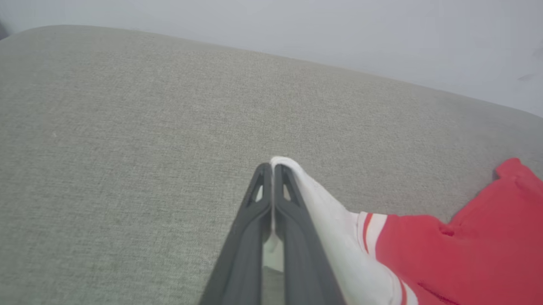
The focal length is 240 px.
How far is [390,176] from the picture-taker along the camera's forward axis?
0.241 meters

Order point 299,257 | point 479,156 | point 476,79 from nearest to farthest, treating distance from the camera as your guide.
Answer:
point 299,257 < point 479,156 < point 476,79

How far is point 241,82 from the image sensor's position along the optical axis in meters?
0.314

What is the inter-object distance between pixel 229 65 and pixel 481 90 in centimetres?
75.9

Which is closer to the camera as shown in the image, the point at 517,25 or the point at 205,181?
the point at 205,181

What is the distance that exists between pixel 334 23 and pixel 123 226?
1.906 feet

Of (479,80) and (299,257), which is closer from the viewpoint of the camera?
(299,257)

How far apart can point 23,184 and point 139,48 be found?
241mm

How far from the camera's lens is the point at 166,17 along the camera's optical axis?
1.813ft

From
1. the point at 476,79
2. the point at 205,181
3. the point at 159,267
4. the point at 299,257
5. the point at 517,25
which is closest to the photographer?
the point at 299,257

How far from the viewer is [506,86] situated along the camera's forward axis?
648mm

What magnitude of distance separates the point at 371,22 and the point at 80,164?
0.616 m

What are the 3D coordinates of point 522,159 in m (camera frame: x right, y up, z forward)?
(0.366, -0.010, 0.316)

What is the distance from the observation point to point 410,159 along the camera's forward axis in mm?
265

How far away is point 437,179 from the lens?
0.250 m

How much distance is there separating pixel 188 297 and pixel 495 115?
0.561 meters

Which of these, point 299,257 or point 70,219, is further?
point 70,219

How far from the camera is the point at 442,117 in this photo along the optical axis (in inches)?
13.82

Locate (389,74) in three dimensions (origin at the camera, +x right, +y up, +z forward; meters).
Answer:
(0.323, 0.217, 0.634)

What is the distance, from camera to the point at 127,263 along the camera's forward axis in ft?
0.506

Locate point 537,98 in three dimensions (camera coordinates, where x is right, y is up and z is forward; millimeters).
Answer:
(842, 172, 672)

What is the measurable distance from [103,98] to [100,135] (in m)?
0.058

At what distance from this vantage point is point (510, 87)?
2.133 ft
